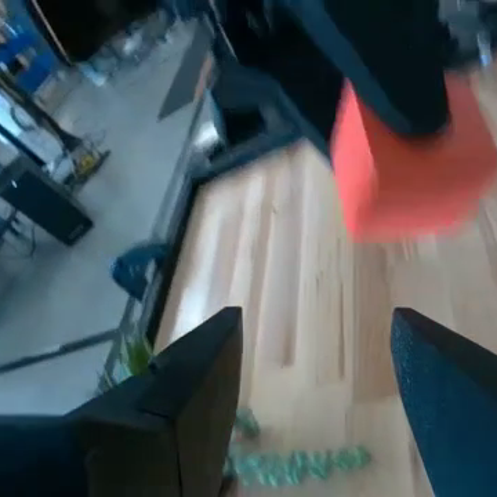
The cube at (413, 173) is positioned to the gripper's right.
